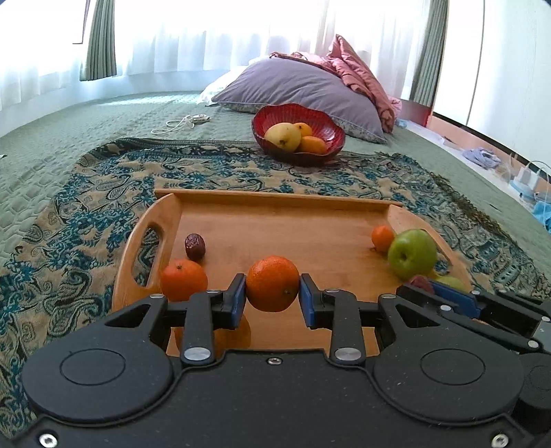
<question>Guess how far the spot at pixel <67, 271> is from the lens. [cm]</question>
<answer>20.0 cm</answer>
<question>I'm trying to tell which is farther from the camera, the spot at pixel <199, 145> or the spot at pixel <411, 136>.</question>
<answer>The spot at pixel <411, 136></answer>
<question>ok so the spot at pixel <95, 62> and the spot at pixel <232, 160>, which one is further away from the camera in this shot</question>
<answer>The spot at pixel <95, 62></answer>
<question>What distance is the spot at pixel <311, 103> from the camera at in cm?</question>
<answer>86.8 cm</answer>
<question>What depth does the camera see the spot at pixel <165, 237> at in cm?</question>
<answer>26.1 cm</answer>
<question>how far the spot at pixel <67, 271> from the spot at pixel <232, 160>
[cm]</question>
<answer>36.6 cm</answer>
<question>Could you tell me how far apart the spot at pixel <199, 145> and the spot at pixel <165, 237> really are in cm?</question>
<answer>31.6 cm</answer>
